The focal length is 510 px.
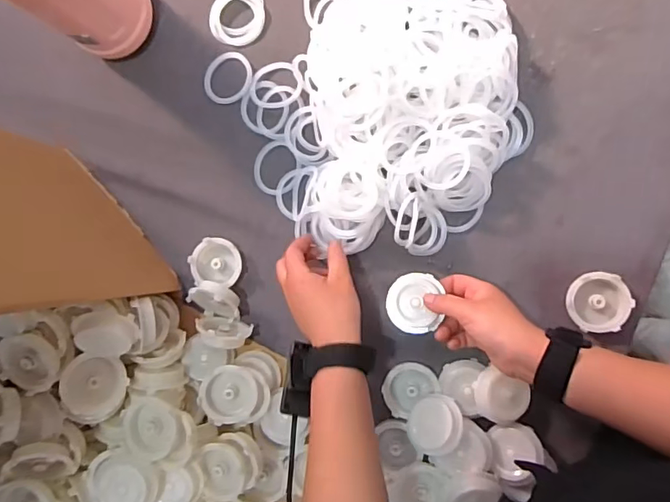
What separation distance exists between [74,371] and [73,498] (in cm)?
13.2

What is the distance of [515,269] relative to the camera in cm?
52.6

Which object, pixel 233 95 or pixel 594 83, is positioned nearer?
pixel 594 83

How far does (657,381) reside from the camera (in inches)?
14.12

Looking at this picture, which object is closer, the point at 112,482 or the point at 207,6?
the point at 112,482

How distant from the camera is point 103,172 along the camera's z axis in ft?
1.979

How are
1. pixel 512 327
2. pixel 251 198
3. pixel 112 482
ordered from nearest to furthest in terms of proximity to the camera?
1. pixel 512 327
2. pixel 112 482
3. pixel 251 198

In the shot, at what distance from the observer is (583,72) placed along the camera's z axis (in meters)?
0.512

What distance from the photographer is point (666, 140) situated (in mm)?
495

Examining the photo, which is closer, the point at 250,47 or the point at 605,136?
the point at 605,136

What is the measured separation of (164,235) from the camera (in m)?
0.584

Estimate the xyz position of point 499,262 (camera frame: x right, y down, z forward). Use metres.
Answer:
(0.175, 0.012, 0.531)

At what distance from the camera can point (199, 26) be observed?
592 millimetres

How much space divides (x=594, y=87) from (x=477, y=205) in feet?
0.545

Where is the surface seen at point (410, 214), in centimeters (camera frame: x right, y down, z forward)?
(7.6, -3.7, 51.1)

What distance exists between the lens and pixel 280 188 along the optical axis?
567 mm

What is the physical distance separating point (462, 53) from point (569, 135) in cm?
14.1

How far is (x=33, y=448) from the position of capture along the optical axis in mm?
478

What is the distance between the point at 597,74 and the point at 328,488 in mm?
469

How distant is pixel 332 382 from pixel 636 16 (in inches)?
18.32

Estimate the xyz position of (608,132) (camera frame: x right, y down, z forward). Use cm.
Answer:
(27.8, -12.0, 50.8)

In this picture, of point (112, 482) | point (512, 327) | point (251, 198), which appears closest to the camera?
point (512, 327)

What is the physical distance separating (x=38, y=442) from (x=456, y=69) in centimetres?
53.0
